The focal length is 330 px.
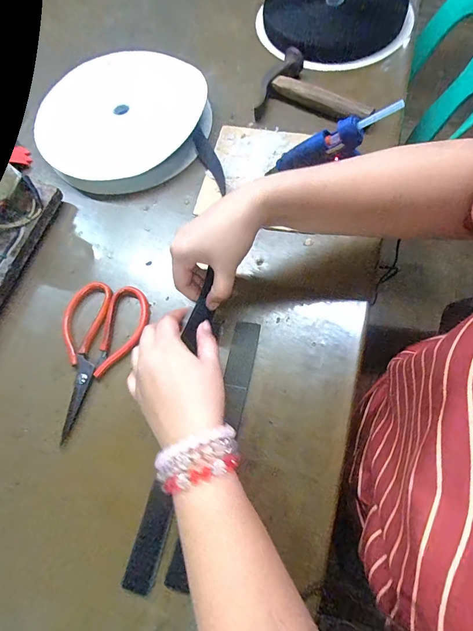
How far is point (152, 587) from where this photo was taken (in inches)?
11.53

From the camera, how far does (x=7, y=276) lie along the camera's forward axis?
15.73 inches

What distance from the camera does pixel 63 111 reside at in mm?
477

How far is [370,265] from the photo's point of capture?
0.39 meters

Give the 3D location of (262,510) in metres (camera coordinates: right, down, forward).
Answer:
(0.023, 0.177, 0.302)

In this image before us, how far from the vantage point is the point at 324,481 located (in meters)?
0.32

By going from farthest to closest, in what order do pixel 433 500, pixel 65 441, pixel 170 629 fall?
1. pixel 65 441
2. pixel 170 629
3. pixel 433 500

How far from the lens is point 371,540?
0.27 metres

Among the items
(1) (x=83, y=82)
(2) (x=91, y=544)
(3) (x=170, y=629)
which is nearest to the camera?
(3) (x=170, y=629)

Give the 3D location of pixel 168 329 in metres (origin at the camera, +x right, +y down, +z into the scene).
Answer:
(-0.059, 0.012, 0.288)

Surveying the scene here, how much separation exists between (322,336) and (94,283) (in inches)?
10.66

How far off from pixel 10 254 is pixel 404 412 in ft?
1.50

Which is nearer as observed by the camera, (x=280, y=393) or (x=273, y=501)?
(x=273, y=501)

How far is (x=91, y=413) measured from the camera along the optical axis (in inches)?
13.96

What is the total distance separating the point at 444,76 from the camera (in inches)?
24.62

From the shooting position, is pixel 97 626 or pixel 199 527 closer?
pixel 199 527

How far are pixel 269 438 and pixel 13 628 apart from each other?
27.0 centimetres

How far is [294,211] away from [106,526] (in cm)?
34.0

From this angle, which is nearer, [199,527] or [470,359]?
[470,359]

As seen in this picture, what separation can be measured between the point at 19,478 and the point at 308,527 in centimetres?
28.5

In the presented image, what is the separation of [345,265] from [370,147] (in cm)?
23.7

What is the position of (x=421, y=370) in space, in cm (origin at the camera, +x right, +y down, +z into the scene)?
(13.6, 4.0, 24.5)

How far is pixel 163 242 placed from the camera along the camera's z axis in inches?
16.63
